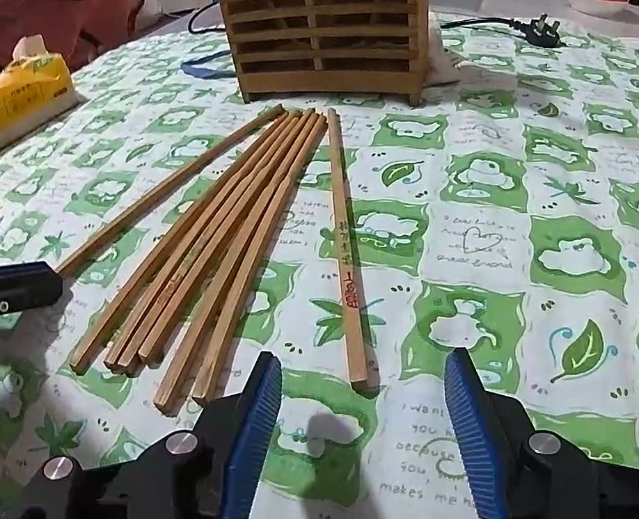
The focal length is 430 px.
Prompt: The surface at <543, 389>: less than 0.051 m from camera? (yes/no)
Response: no

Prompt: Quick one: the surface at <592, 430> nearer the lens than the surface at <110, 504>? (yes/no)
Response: no

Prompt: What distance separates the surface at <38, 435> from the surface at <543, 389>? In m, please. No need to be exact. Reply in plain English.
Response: The distance is about 0.20 m.

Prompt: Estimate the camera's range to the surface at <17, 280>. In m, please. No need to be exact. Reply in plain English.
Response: It's about 0.17 m away.

